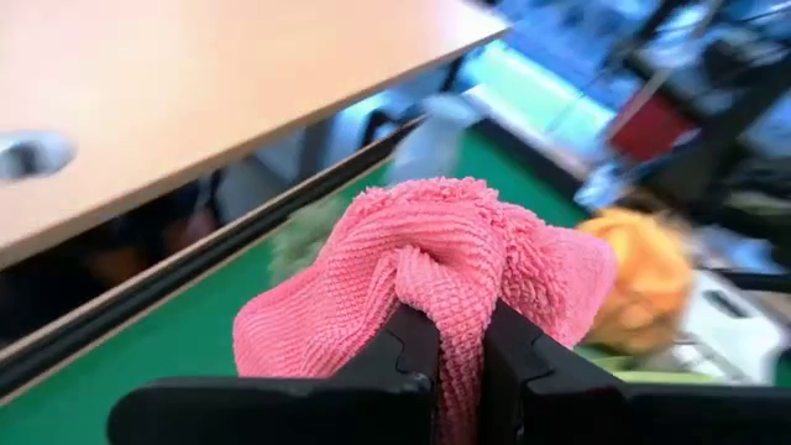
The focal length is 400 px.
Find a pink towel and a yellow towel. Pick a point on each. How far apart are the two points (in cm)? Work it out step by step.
Pink towel: at (435, 247), depth ~ 9.6 cm
Yellow towel: at (638, 317), depth ~ 47.2 cm
Offset in the image plane ~ 29.4 cm
Depth offset = 47.2 - 9.6 = 37.6 cm
Distance = sqrt(offset in the image plane**2 + depth offset**2) = sqrt(29.4**2 + 37.6**2) = 47.7 cm
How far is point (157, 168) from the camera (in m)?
0.45
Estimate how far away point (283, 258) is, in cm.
33.8
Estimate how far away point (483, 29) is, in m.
1.04
